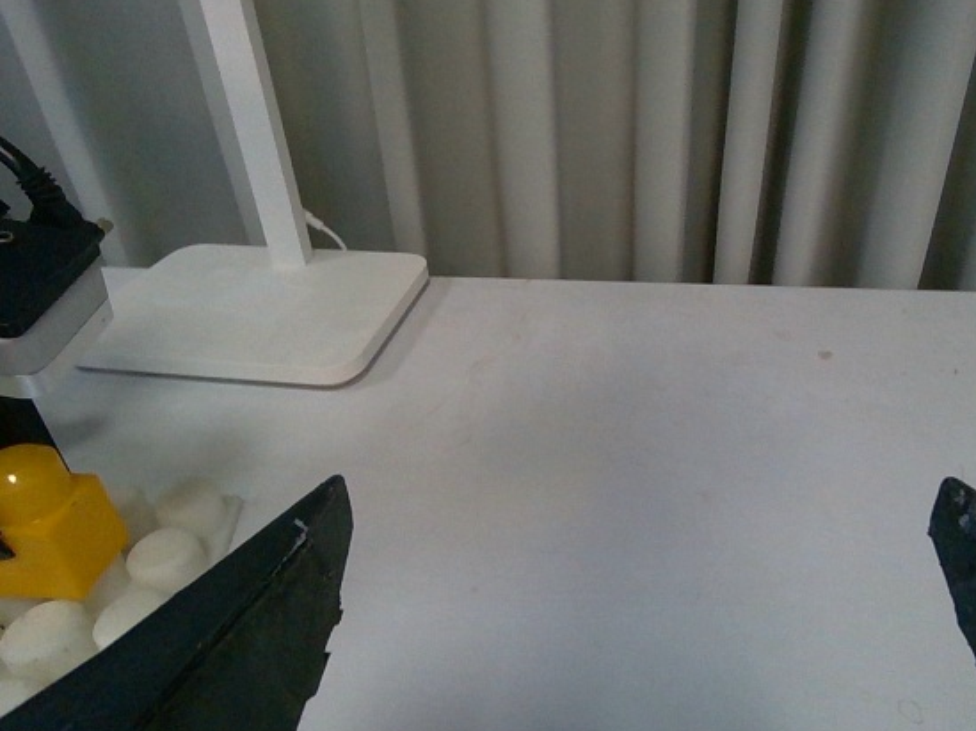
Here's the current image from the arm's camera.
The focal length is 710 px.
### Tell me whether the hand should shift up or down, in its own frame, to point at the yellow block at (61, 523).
You'd move down.

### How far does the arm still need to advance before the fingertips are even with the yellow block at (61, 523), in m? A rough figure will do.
0.11 m.

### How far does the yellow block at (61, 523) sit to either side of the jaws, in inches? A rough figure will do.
Looks like 8 in left.

